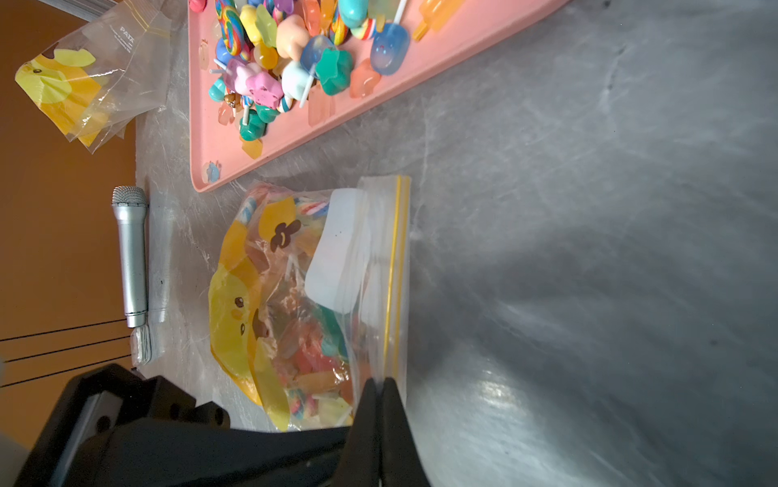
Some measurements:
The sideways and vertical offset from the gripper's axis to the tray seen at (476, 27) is 0.040 m right and 0.111 m up.
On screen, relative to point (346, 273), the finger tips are lower.
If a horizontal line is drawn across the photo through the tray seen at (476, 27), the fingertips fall below it.
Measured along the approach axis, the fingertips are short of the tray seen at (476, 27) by 0.081 m.
